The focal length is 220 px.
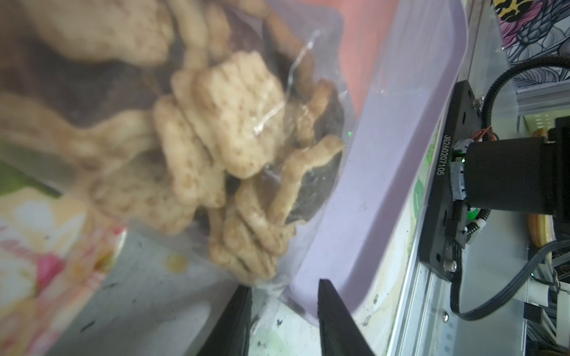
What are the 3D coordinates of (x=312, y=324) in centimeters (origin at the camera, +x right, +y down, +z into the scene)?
(1.5, 7.5, 12.1)

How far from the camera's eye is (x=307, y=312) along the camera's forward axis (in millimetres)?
114

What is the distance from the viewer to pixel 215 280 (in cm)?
9.3

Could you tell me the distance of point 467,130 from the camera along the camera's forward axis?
9.34 inches

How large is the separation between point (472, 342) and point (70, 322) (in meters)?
0.39

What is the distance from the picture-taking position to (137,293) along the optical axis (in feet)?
0.26

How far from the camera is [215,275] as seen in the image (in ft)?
0.30

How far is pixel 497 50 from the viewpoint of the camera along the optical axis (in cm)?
35.7

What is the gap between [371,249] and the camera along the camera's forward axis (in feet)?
0.48

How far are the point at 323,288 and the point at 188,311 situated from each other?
5.4 centimetres

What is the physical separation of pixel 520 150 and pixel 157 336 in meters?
0.27

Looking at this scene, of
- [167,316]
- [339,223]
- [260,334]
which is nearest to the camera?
[167,316]

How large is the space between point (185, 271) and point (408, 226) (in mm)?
174

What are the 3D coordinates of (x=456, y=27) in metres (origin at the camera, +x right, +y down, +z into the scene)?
(0.184, -0.150, 0.226)

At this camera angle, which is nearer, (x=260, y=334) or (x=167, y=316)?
(x=167, y=316)

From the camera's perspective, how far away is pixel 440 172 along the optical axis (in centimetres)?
21.0

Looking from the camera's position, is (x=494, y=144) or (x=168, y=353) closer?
(x=168, y=353)

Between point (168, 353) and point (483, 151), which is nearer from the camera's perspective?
point (168, 353)

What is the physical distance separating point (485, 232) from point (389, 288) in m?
0.25

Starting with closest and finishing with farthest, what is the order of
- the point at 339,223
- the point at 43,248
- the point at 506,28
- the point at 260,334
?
the point at 43,248, the point at 260,334, the point at 339,223, the point at 506,28

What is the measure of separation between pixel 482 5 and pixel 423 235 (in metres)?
0.35

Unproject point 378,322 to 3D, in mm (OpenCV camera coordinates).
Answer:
(67, 98, 159)

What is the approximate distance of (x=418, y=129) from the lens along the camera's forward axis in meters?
0.19
